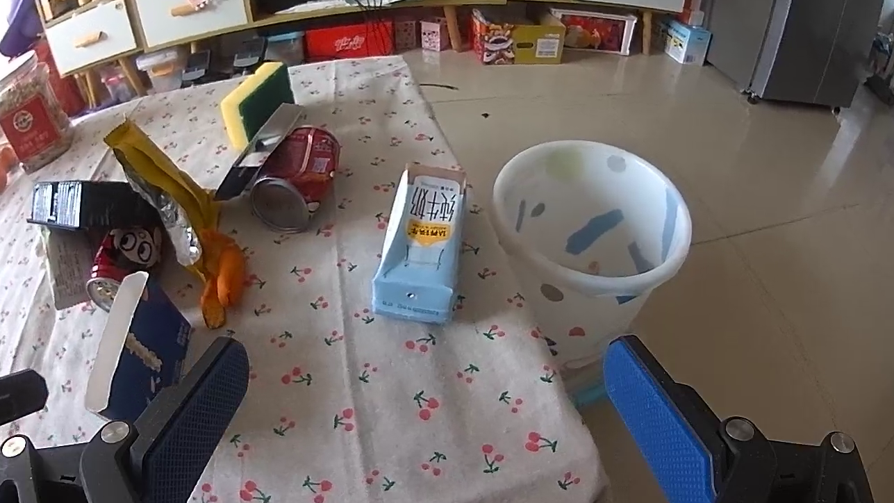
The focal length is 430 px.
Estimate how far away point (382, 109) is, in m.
0.464
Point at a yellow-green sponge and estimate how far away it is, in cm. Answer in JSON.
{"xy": [245, 110], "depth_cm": 37.2}
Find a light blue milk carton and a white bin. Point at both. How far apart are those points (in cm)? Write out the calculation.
Light blue milk carton: at (415, 279), depth ≈ 24.4 cm
White bin: at (592, 226), depth ≈ 48.4 cm
Difference across the image ≈ 20.5 cm
Depth difference = 48.4 − 24.4 = 24.0 cm
Distance = √(difference across the image² + depth difference²) = √(20.5² + 24.0²) = 31.6 cm
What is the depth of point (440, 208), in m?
0.294
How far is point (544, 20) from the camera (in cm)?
135.3
